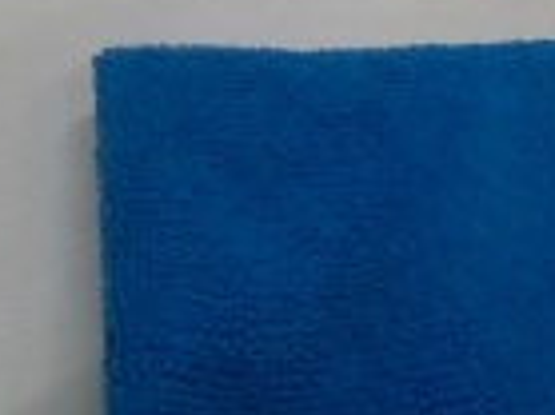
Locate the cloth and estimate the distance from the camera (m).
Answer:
[477, 301], 0.150 m

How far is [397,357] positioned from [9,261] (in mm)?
65

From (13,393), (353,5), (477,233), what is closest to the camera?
(13,393)

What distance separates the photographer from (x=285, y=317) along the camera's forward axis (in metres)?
0.14

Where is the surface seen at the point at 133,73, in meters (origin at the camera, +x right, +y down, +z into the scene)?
(-0.026, -0.024, 0.154)

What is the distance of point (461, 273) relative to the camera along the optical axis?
15.1 cm

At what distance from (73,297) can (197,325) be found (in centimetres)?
2.2

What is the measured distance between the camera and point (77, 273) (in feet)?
0.47

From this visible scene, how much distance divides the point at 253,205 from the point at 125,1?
0.06 metres

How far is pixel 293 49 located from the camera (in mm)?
166

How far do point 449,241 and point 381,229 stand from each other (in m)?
0.01

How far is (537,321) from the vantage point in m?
0.15

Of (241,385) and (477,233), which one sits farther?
(477,233)

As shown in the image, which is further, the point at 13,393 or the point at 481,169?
the point at 481,169

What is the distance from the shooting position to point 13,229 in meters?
0.15

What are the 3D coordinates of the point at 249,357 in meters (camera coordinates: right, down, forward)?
(-0.005, 0.023, 0.136)

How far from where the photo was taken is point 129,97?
152mm

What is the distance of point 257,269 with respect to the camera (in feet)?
0.47
